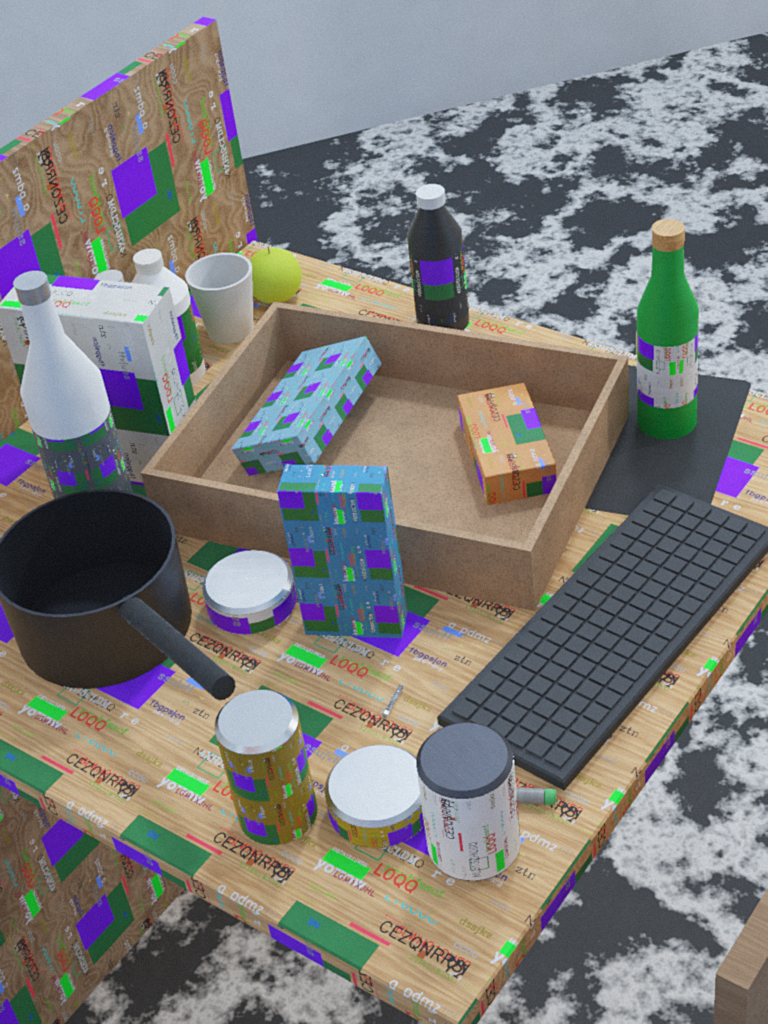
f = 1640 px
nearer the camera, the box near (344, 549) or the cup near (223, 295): box
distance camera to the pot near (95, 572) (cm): 160
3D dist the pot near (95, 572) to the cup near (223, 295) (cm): 39
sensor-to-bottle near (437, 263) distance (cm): 178
